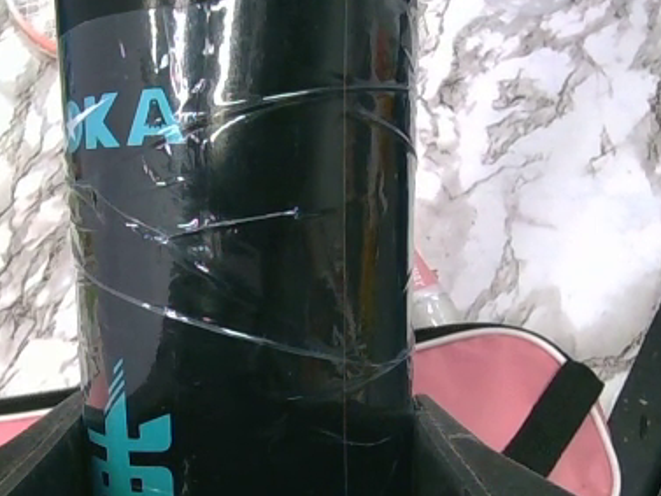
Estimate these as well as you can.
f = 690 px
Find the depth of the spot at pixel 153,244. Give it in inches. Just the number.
3.9

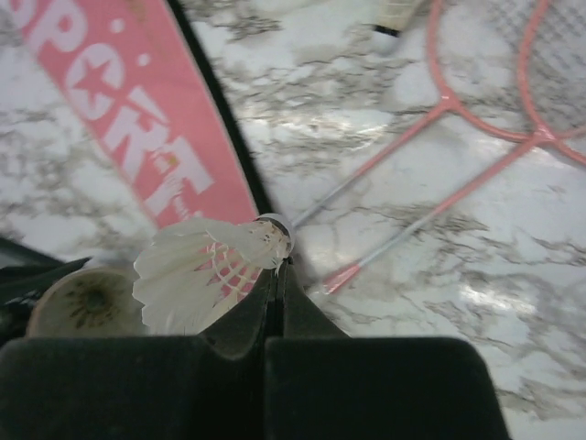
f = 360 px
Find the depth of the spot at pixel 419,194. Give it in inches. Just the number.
14.6

